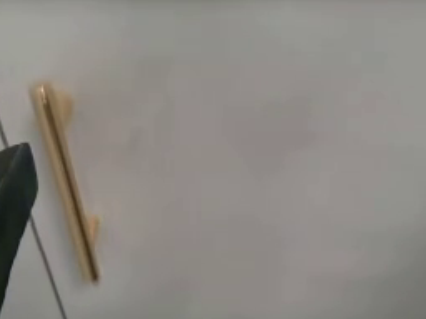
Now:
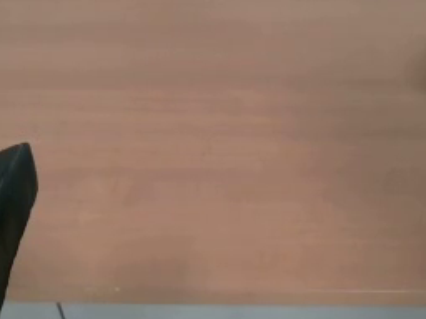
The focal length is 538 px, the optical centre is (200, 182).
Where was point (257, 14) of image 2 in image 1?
out of view
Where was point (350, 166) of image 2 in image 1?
out of view
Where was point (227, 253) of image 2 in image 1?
out of view
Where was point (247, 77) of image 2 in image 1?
out of view
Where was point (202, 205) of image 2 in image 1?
out of view
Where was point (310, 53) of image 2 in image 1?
out of view
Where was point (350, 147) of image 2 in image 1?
out of view
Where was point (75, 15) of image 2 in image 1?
out of view
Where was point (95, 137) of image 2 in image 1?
out of view
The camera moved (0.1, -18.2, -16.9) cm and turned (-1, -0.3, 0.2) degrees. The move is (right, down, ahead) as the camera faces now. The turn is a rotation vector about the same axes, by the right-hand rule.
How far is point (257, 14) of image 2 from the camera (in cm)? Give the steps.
Same point in image 1: out of view, so can't triangulate
Depth ≈ 63.9 cm
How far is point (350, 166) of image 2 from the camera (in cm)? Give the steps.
Same point in image 1: out of view, so can't triangulate
Depth ≈ 43.8 cm
